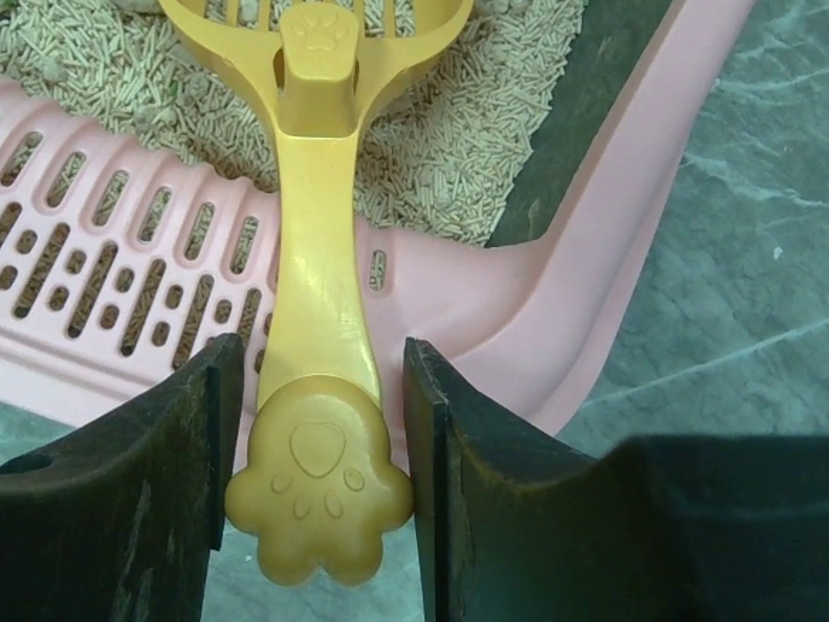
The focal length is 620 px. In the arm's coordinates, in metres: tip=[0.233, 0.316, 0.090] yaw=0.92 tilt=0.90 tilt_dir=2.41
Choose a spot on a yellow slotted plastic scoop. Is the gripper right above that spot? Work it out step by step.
Yellow slotted plastic scoop: at (320, 497)
Going straight down, the gripper lands at: (326, 355)
Offset right in the image ≈ -0.003 m
Offset up in the image ≈ -0.024 m
Image right, in the arm's axes = (cos(yaw), sin(yaw)) = (cos(0.92), sin(0.92)) = (0.606, 0.796)
Image up, in the arm's axes = (-sin(yaw), cos(yaw)) = (-0.796, 0.606)
Move = offset right × image right + offset up × image up = -0.003 × (0.606, 0.796) + (-0.024) × (-0.796, 0.606) = (0.017, -0.017) m
Goal = tip + move = (0.233, 0.316) + (0.017, -0.017) = (0.250, 0.299) m
Distance to move = √(0.017² + (-0.017)²) = 0.024 m
Lined up (within 0.02 m)? 0.024 ≥ 0.02, so no
